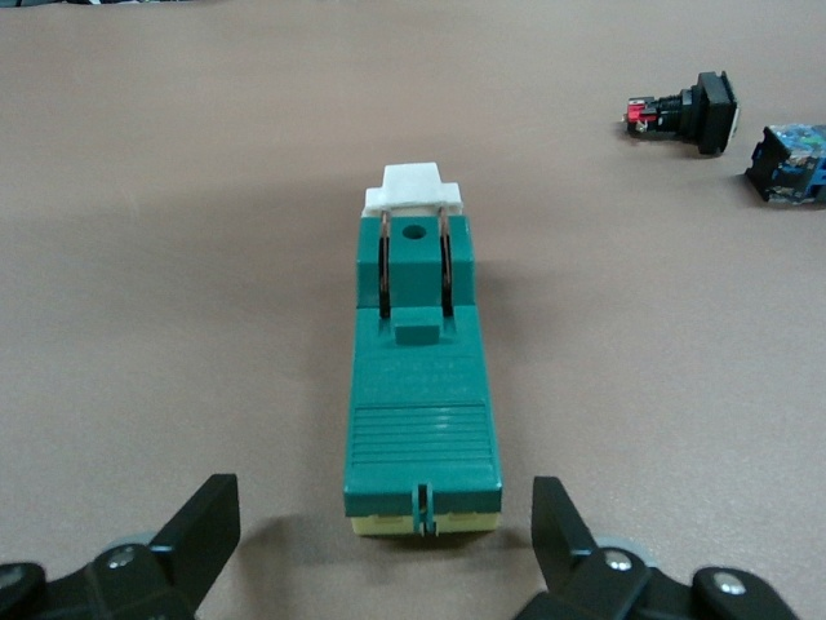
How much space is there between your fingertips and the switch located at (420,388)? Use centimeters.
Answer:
Roughly 4.3 centimeters
